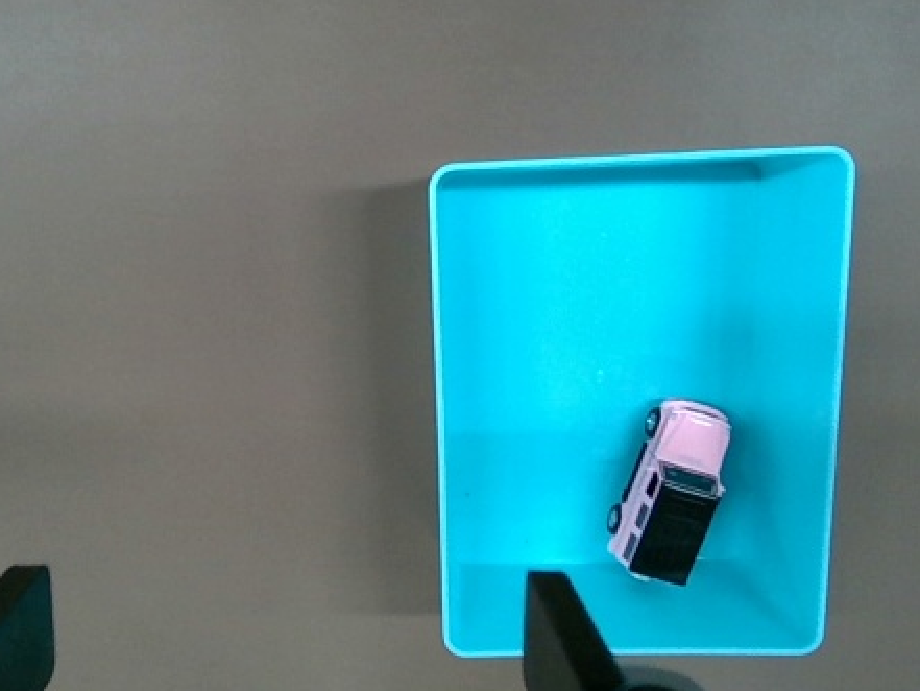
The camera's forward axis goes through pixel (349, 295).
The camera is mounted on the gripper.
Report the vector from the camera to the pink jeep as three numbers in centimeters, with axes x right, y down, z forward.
21.2, 15.0, 54.4
